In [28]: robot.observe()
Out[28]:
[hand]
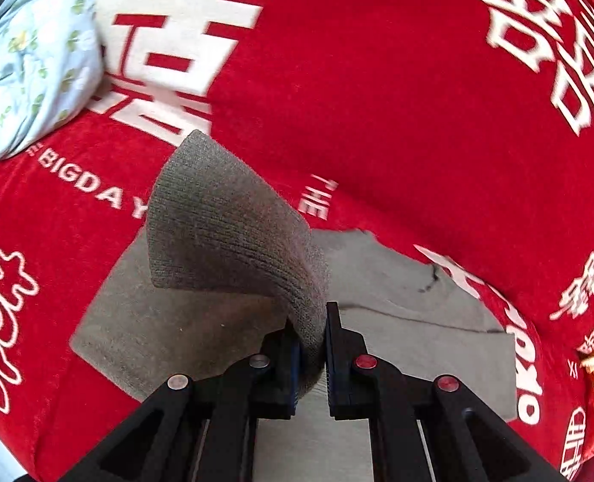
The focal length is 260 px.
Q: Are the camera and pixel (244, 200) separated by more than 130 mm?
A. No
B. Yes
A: A.
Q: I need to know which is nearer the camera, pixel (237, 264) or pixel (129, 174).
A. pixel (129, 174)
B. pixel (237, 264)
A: B.
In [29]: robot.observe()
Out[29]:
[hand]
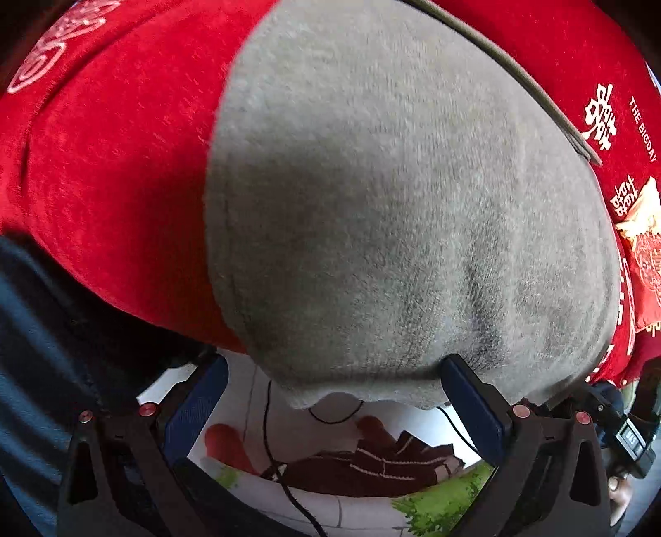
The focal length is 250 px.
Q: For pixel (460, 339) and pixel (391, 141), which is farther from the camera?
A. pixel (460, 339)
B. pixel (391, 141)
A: A.
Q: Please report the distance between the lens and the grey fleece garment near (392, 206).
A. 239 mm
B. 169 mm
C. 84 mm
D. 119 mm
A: C.
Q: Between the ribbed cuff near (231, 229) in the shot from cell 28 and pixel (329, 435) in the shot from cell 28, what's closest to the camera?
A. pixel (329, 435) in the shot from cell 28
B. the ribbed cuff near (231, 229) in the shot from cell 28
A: B.
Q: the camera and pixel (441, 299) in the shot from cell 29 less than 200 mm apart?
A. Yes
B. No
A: A.
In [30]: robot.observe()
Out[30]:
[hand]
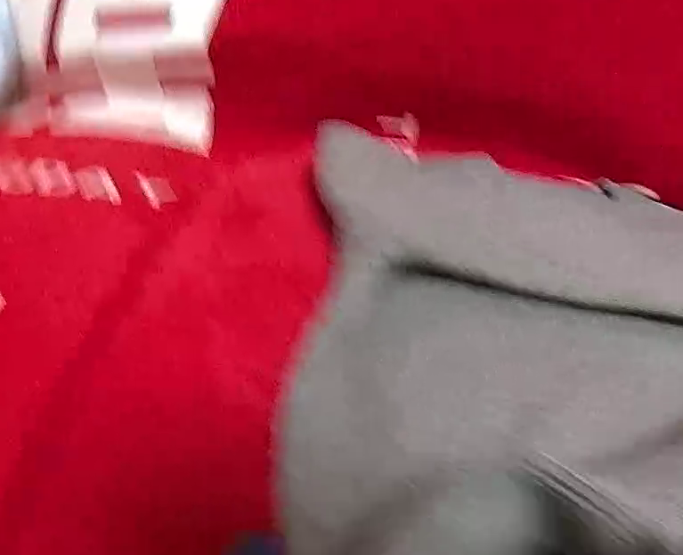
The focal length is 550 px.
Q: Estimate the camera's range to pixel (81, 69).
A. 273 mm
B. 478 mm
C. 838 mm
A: B.
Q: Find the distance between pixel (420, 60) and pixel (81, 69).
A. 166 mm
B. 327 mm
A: B.
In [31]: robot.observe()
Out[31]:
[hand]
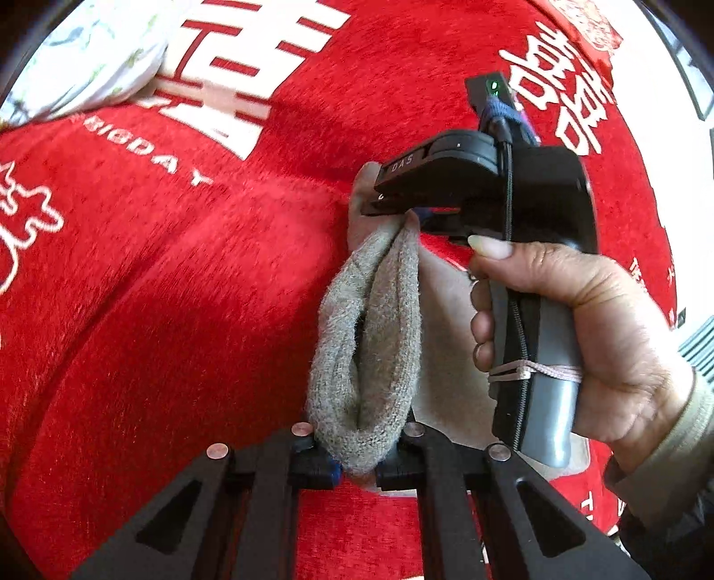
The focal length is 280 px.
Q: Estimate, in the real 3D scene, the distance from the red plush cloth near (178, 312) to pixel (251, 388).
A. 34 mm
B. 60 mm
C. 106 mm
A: B.
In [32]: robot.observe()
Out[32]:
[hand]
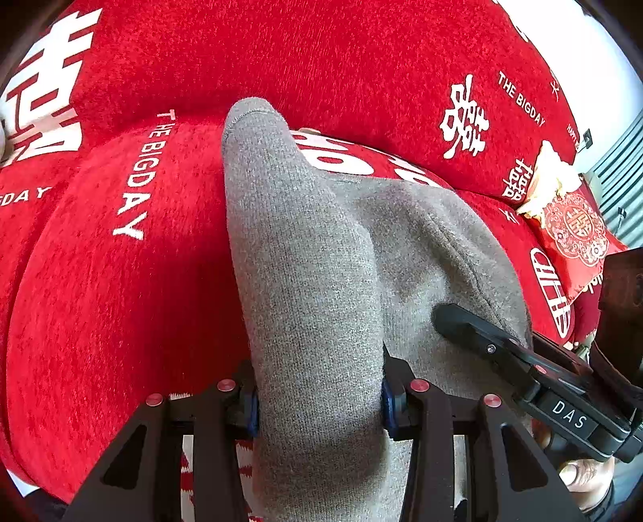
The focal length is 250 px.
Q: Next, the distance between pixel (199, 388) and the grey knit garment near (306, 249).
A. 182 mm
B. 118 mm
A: B.
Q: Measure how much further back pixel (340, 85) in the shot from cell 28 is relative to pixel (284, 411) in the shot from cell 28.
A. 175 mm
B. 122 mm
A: A.
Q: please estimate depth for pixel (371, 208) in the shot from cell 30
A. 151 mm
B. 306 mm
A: B.
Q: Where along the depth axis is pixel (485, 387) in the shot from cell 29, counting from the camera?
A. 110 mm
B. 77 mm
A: B.
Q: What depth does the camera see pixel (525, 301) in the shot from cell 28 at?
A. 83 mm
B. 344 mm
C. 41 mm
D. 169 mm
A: B.
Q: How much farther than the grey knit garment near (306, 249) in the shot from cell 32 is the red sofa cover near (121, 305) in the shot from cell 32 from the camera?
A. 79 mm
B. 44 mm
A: B.
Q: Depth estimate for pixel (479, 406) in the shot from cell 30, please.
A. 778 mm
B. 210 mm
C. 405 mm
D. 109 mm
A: B.
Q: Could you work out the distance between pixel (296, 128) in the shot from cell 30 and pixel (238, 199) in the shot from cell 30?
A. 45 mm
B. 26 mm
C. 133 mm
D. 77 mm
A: C.
